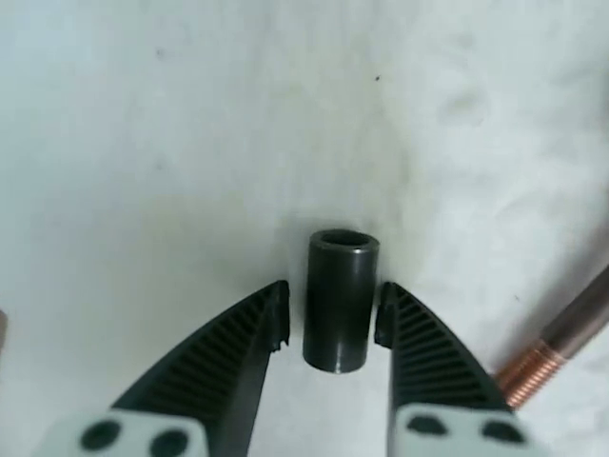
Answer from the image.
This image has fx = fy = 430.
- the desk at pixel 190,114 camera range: 0.117 m
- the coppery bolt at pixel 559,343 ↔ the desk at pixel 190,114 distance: 0.122 m
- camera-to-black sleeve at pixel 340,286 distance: 0.116 m
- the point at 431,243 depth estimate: 0.121 m
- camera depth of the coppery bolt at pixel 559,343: 0.123 m
